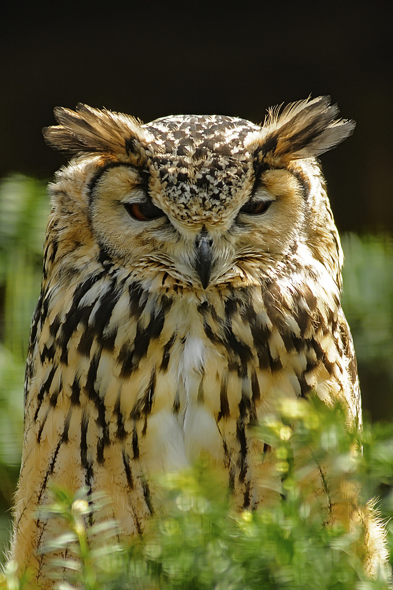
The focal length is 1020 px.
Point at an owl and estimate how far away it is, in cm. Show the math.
Location: (178, 305)
Opposite edges: (47, 585), (270, 111)
Apparent span = sqrt((270 - 47)**2 + (585 - 111)**2) = 524 px
Actual span ~ 30.0 cm
Depth = focal length * actual span / apparent span = 1020 * 30.0 / 524 = 58.4 cm
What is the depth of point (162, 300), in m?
0.580
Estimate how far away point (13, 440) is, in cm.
73.6
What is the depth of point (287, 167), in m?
0.577
